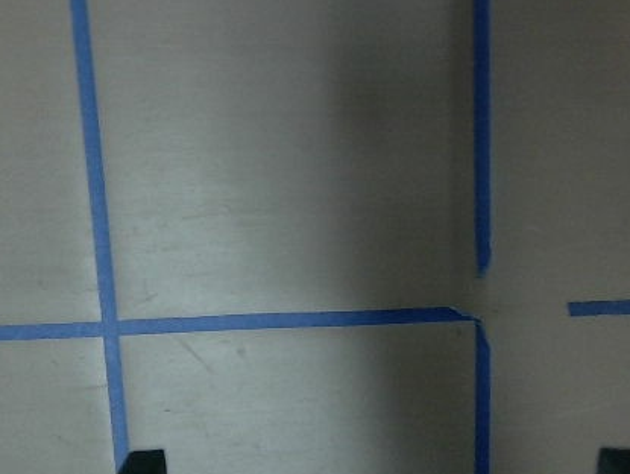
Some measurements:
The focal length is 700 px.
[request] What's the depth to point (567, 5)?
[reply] 0.419 m from the camera.
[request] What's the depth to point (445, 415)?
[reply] 0.473 m from the camera.
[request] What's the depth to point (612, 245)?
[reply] 0.451 m from the camera.
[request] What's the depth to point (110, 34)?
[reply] 0.417 m from the camera.
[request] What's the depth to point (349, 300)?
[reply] 0.455 m from the camera.
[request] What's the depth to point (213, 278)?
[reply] 0.450 m from the camera.
